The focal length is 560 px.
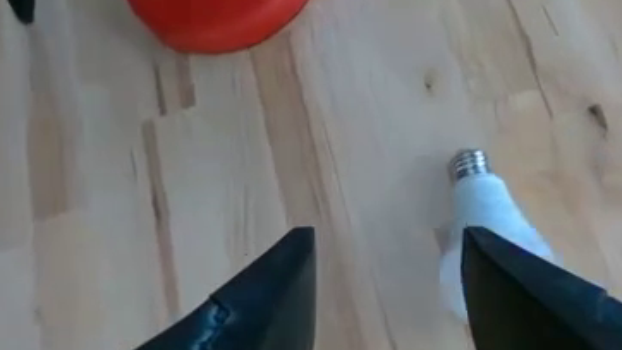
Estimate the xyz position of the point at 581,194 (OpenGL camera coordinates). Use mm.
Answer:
(159, -12, -318)

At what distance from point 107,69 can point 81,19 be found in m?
0.05

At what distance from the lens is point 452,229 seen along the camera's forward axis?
1.075 ft

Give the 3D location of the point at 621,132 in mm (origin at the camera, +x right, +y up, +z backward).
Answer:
(185, 25, -320)

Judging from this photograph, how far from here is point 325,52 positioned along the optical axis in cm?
37.6

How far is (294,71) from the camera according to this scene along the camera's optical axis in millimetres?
378

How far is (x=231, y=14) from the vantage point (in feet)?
1.19

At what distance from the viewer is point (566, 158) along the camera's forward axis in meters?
0.33

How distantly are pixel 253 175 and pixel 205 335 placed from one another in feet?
1.00

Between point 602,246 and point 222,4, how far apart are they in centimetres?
27.7

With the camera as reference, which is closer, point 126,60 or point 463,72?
point 463,72

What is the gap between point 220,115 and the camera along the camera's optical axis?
383 millimetres

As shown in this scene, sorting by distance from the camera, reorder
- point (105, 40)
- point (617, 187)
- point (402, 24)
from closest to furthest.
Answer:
point (617, 187), point (402, 24), point (105, 40)

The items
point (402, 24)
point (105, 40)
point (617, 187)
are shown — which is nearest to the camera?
point (617, 187)

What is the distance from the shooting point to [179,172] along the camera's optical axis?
380 mm

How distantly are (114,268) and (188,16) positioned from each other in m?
0.17

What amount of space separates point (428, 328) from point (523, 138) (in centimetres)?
12.8

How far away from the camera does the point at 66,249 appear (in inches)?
15.23

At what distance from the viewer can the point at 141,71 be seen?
15.97 inches

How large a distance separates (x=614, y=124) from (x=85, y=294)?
0.35 metres

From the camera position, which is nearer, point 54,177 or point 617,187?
point 617,187

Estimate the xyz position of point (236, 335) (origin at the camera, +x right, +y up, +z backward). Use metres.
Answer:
(-0.008, -0.018, -0.065)
